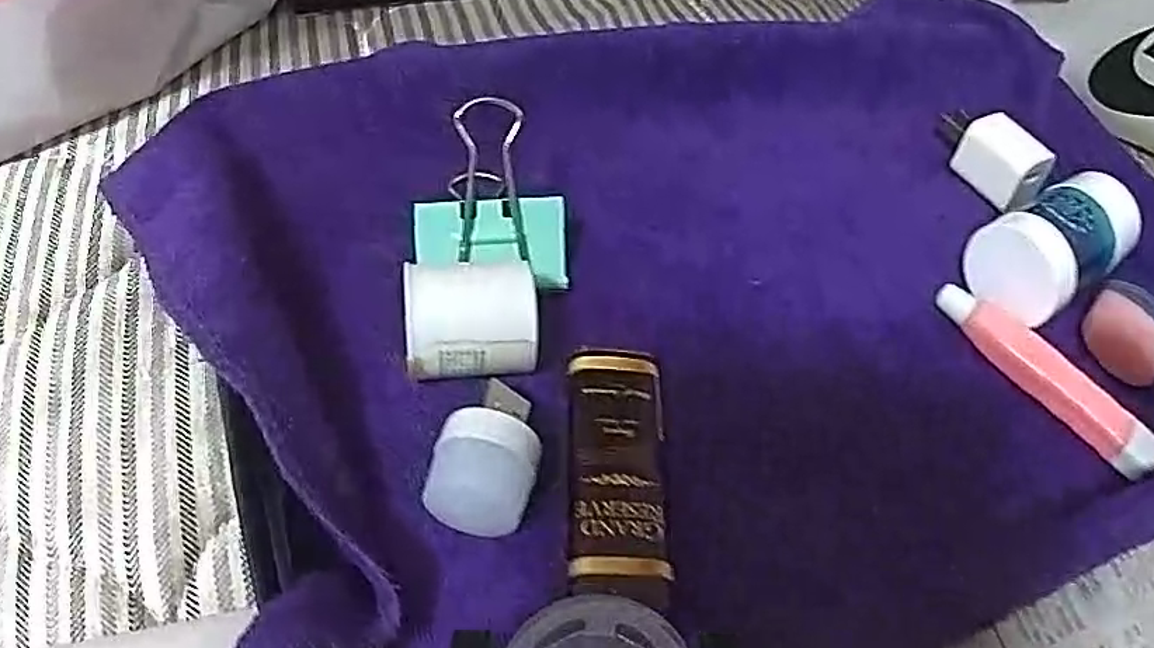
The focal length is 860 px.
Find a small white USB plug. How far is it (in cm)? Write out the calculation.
Pixel: (483, 467)
Endpoints: (436, 445), (536, 472)
Size in pixels = √((536 − 436)² + (472 − 445)²) = 104 px
Real size ≈ 2.3 cm
Distance = focal length × real size ÷ size in pixels = 860 × 2.3 ÷ 104 = 19.0 cm
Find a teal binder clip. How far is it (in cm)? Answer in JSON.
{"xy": [487, 222], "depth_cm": 22.7}
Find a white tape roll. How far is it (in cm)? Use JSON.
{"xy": [469, 316], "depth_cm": 19.9}
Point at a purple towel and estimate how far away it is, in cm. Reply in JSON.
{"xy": [747, 138], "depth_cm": 28.9}
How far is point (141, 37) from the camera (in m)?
0.244
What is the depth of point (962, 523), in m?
0.215
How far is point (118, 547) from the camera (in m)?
0.188
